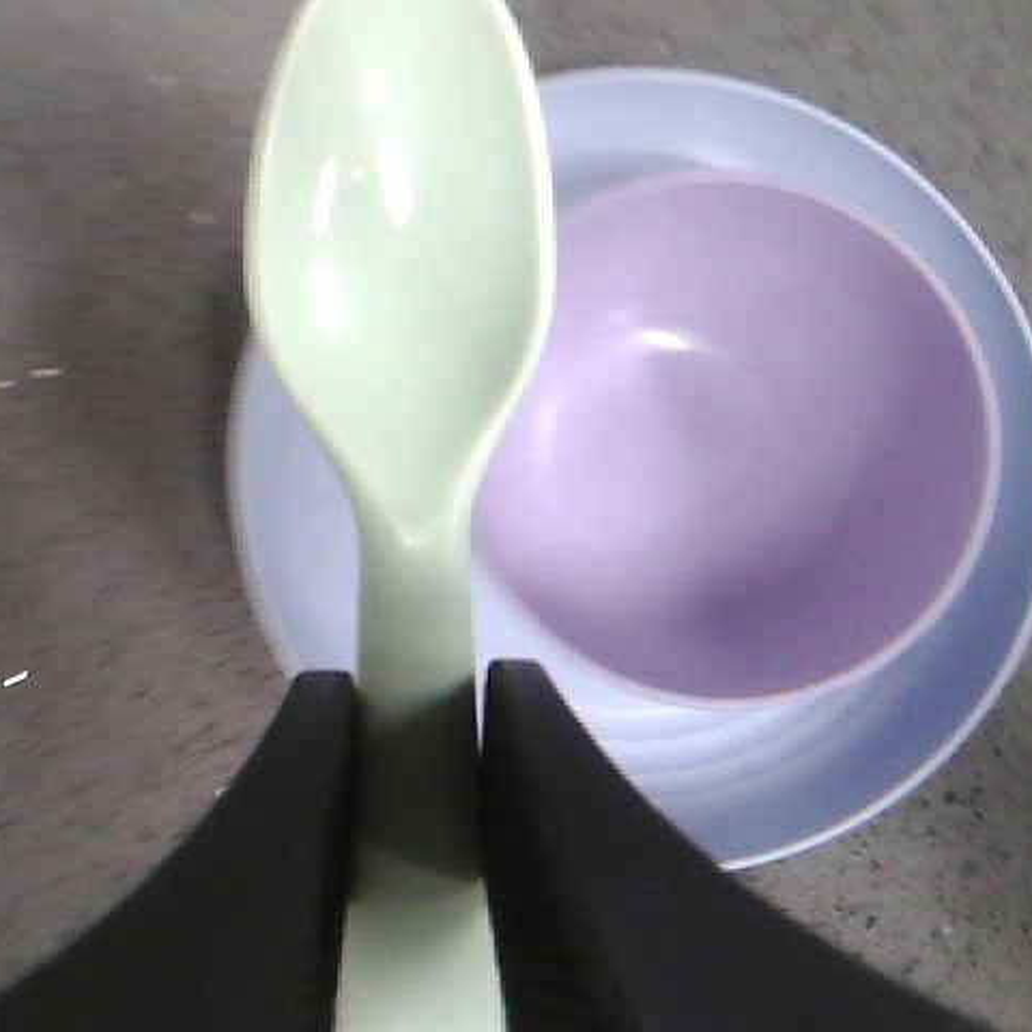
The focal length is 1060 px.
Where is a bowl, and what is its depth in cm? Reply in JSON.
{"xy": [740, 493], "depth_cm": 30.0}
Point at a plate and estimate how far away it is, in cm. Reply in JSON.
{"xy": [764, 783], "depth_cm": 28.1}
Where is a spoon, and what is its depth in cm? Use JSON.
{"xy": [400, 246], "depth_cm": 12.7}
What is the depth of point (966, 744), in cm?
29.8
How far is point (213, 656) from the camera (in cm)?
30.4
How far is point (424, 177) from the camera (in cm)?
12.5
